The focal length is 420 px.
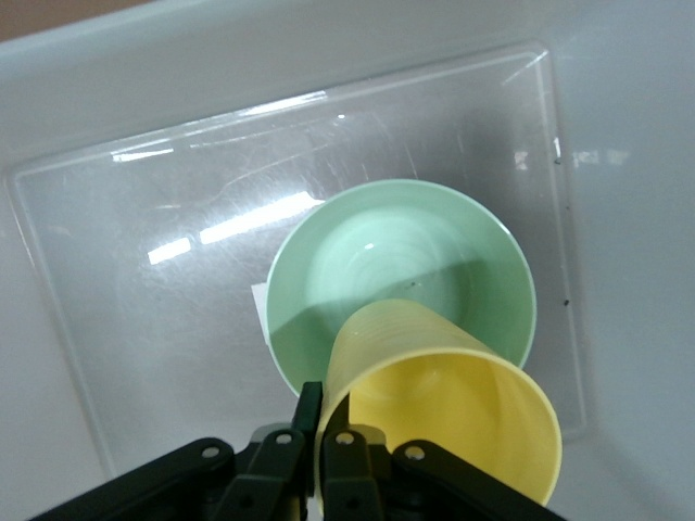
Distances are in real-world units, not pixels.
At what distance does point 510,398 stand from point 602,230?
0.336ft

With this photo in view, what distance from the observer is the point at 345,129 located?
0.719 feet

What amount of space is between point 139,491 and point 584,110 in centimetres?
22.4

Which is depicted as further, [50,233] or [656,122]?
[50,233]

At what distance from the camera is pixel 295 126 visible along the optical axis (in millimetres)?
220

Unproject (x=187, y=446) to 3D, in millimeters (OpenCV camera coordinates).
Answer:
(-44, 49, 113)

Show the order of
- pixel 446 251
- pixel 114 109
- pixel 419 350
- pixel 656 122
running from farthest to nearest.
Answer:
pixel 446 251 → pixel 114 109 → pixel 656 122 → pixel 419 350

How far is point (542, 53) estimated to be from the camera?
0.677ft

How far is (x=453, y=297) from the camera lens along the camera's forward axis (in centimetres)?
22.7

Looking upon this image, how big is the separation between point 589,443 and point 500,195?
0.505 feet

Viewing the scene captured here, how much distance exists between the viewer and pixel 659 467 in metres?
0.217

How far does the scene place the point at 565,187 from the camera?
0.716 feet

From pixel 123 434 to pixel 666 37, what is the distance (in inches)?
12.95

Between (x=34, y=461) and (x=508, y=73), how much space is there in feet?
1.051

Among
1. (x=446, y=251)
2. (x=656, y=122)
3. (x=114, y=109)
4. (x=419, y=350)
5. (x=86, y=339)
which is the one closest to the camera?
(x=419, y=350)

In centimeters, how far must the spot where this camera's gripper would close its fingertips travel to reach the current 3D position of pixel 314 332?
7.0

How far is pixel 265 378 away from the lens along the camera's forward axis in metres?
0.246

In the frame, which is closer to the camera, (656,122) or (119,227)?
(656,122)

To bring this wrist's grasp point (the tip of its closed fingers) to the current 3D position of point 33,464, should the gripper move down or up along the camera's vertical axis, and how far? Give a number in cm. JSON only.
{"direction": "down", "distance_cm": 4.4}

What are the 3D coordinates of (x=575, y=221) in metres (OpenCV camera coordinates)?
(0.118, -0.023, 0.221)

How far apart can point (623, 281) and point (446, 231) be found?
8.5cm

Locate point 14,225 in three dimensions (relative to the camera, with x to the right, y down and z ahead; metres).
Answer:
(-0.190, -0.023, 0.235)

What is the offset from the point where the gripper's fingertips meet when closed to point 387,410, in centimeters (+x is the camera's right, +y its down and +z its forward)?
(2.9, 1.2, 4.9)

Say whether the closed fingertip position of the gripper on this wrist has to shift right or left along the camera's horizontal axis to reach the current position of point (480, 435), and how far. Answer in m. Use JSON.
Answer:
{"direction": "right", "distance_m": 0.064}

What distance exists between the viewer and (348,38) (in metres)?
0.161

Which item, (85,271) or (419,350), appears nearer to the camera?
(419,350)

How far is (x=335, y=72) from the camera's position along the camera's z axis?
0.196 metres
